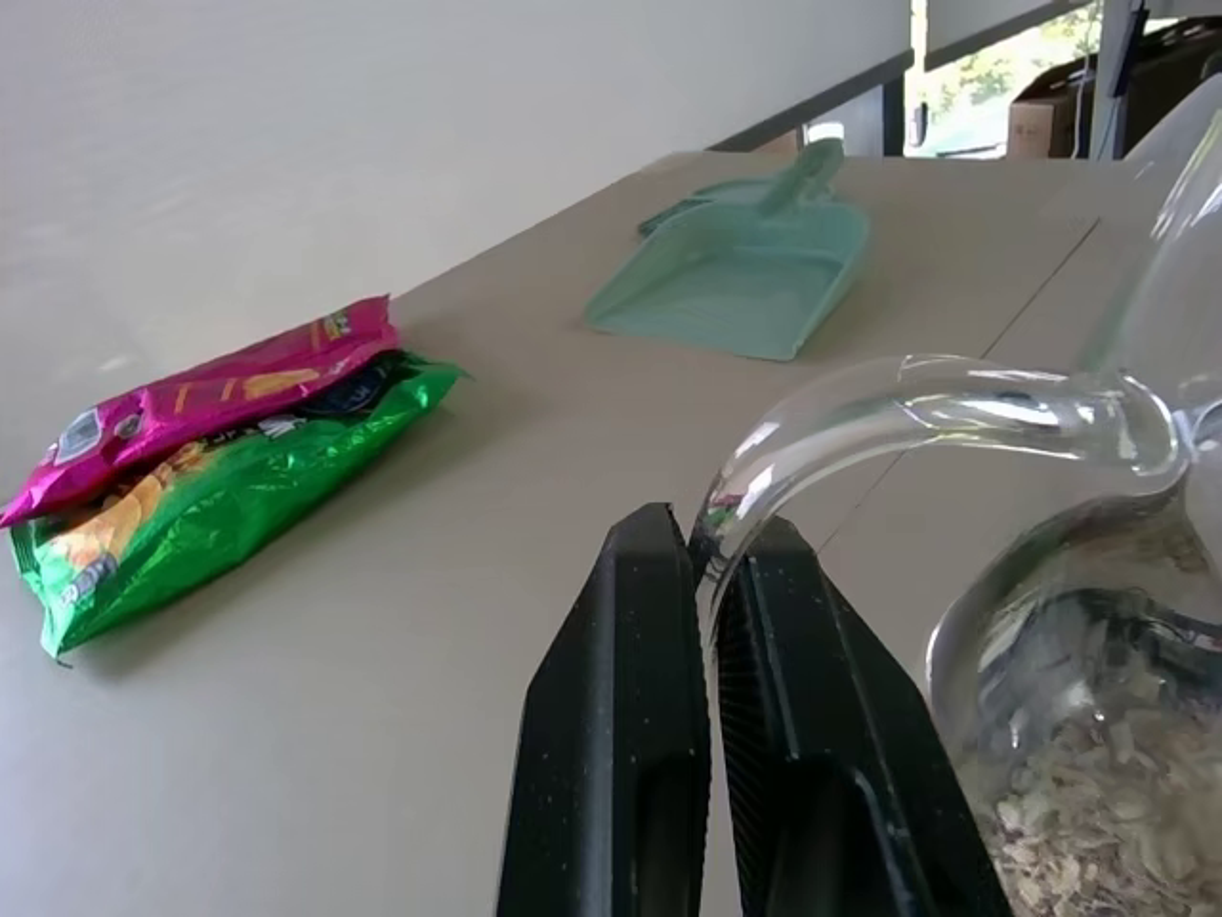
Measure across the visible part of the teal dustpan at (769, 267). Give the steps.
Actual size ≈ 14.7 cm
Edges: (640, 335), (865, 217)
Size in pixels = √((865 − 640)² + (335 − 217)²) = 254 px
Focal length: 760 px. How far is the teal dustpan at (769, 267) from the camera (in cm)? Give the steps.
Distance = focal length × actual size ÷ size in pixels = 760 × 14.7 ÷ 254 = 44.0 cm
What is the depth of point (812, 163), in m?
0.494
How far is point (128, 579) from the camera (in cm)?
29.7
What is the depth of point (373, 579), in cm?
29.9
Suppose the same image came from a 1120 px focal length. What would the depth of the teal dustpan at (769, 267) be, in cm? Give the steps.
Distance = focal length × actual size ÷ size in pixels = 1120 × 14.7 ÷ 254 = 64.8 cm
